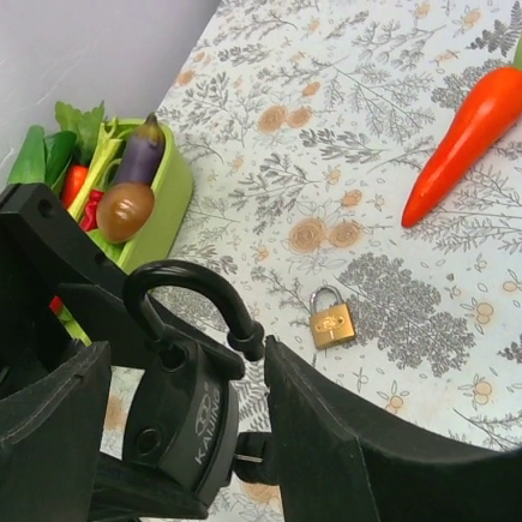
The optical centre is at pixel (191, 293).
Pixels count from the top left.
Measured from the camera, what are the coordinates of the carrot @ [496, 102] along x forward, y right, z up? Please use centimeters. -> (37.0, 24.2, 15.1)
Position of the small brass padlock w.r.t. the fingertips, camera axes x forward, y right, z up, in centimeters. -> (26.1, 12.5, -1.2)
